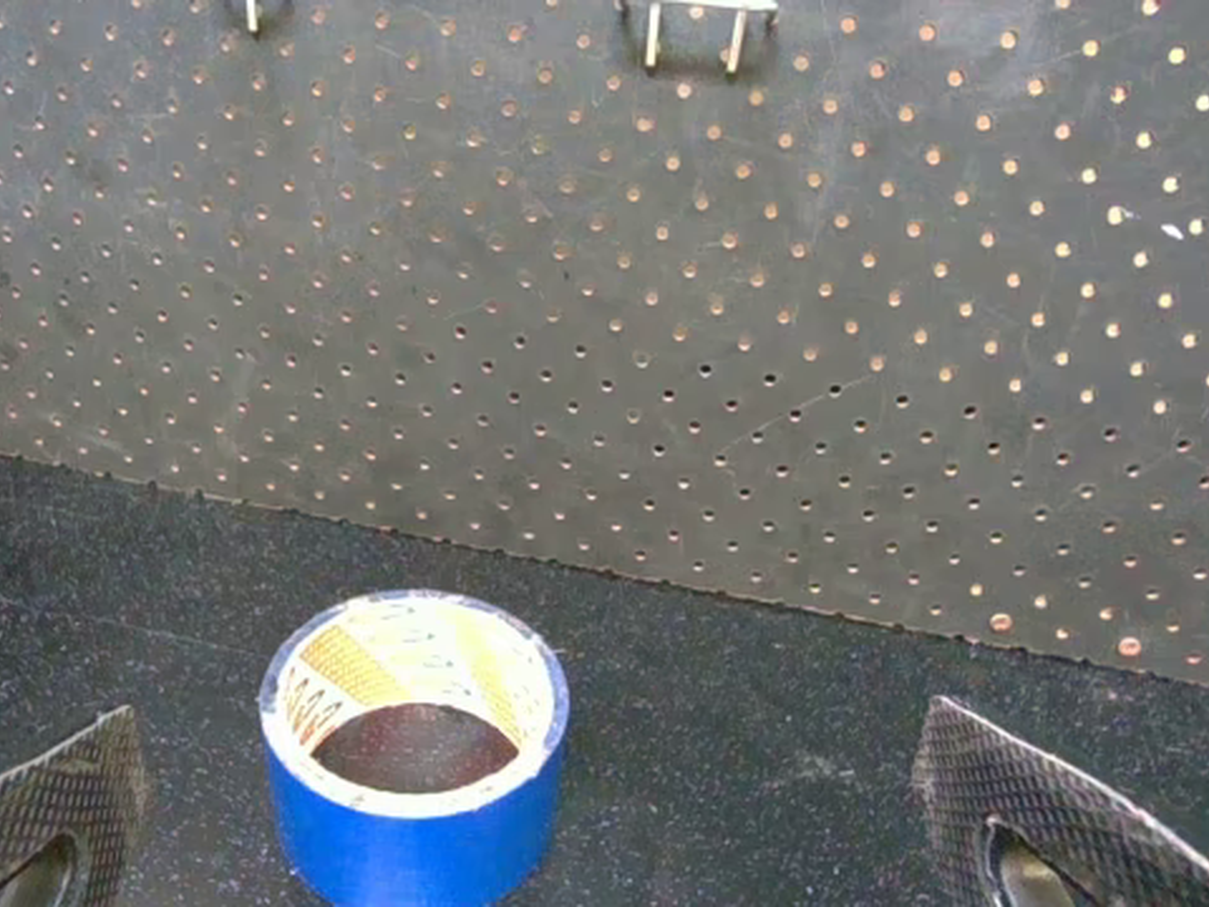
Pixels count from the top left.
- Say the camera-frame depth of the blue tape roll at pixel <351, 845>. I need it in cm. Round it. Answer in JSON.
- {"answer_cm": 21}
